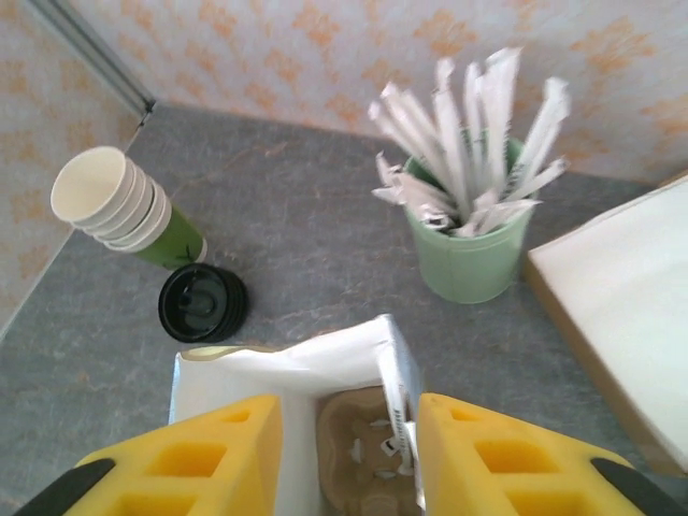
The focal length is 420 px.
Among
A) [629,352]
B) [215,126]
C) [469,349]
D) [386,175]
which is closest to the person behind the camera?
[386,175]

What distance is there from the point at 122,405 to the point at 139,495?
20.94 inches

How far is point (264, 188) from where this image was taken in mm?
586

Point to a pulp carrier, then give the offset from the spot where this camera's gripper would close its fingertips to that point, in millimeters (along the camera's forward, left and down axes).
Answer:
[355,463], offset (311, -6, 167)

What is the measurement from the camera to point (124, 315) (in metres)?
0.559

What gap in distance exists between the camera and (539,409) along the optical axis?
1.278 ft

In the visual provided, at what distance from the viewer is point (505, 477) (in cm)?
5.9

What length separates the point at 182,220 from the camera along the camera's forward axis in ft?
1.674

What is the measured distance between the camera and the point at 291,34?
47.8cm

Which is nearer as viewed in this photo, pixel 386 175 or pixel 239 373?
pixel 239 373

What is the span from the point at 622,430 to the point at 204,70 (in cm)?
67.1

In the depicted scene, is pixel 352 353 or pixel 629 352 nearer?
pixel 352 353

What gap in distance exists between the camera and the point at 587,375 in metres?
0.390

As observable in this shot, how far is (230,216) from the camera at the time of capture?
581mm

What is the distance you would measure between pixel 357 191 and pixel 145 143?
0.395 meters

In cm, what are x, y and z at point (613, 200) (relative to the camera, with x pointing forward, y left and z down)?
(45.4, -28.9, -5.9)

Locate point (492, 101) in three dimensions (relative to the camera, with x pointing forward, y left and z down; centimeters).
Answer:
(32.2, -11.1, -11.8)

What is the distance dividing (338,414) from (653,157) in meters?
0.406
